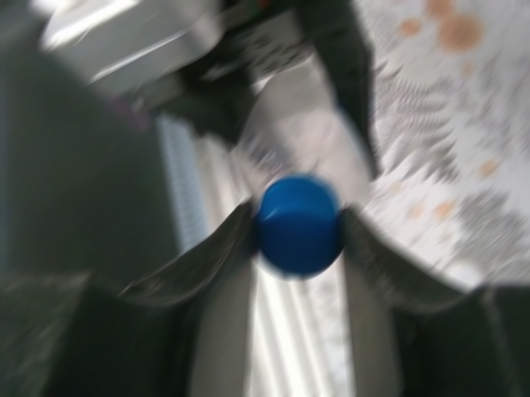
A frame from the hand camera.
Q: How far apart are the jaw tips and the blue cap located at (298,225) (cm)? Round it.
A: 2
